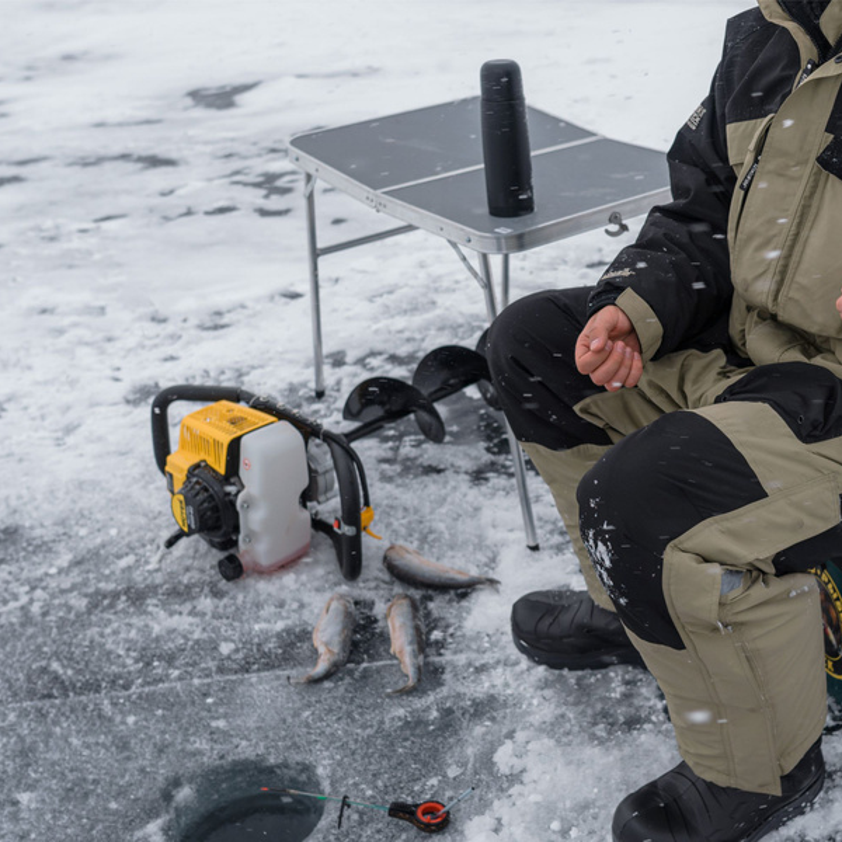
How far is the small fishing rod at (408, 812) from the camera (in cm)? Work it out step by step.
Edge pixels: (262, 791), (471, 794)
True size across the view ≈ 33.9 cm
Size in the image = √((471 - 262)² + (794 - 791)²) = 209 px
Focal length ≈ 1180 px
Depth = focal length · true size / size in the image = 1180 · 33.9 / 209 = 191.4 cm
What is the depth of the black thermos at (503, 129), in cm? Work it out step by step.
Edge pixels: (499, 59), (511, 218)
True size across the view ≈ 33.1 cm
Size in the image = √((511 - 499)² + (218 - 59)²) = 159 px
Depth = focal length · true size / size in the image = 1180 · 33.1 / 159 = 245.6 cm
